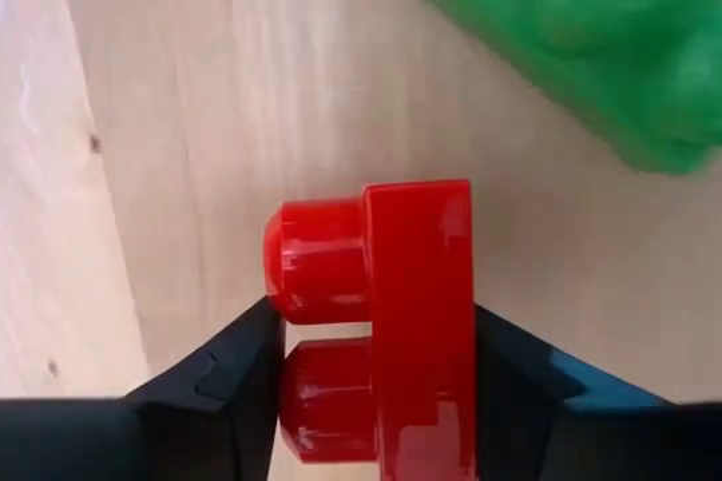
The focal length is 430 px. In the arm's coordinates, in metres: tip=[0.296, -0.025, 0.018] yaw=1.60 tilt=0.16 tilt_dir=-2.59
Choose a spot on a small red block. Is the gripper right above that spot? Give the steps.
Small red block: pixel (405, 328)
Where the gripper would land: (361, 320)
Offset right in the image ≈ 0.008 m
Offset up in the image ≈ 0.009 m
Image right, in the arm's axes = (cos(yaw), sin(yaw)) = (cos(1.60), sin(1.60)) = (-0.029, 1.000)
Image up, in the arm's axes = (-sin(yaw), cos(yaw)) = (-1.000, -0.029)
Move = offset right × image right + offset up × image up = 0.008 × (-0.029, 1.000) + 0.009 × (-1.000, -0.029) = (-0.009, 0.008) m
Goal = tip + move = (0.296, -0.025) + (-0.009, 0.008) = (0.287, -0.017) m
Distance to move = √((-0.009)² + 0.008²) = 0.012 m
Lined up (within 0.02 m)? 0.012 < 0.02, so yes
